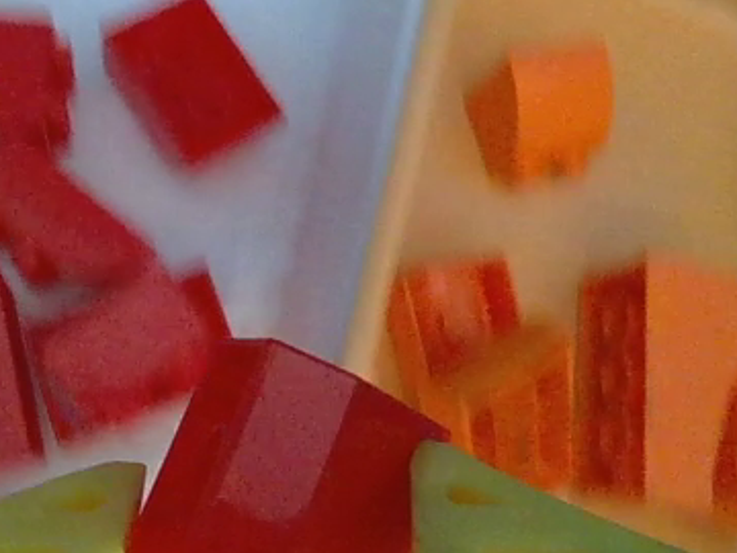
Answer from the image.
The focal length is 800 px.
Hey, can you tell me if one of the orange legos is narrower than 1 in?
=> no
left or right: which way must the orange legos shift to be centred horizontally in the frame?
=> left
